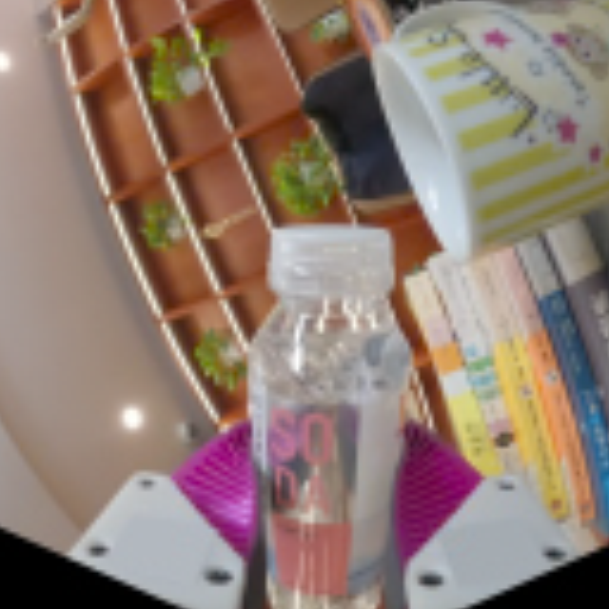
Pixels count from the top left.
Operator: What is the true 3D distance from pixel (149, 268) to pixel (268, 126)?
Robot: 1.1 m
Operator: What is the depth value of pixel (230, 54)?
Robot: 2.1 m
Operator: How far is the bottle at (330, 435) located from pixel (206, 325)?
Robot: 2.6 m
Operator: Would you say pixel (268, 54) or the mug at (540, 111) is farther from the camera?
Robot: pixel (268, 54)
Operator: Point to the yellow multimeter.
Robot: not in view
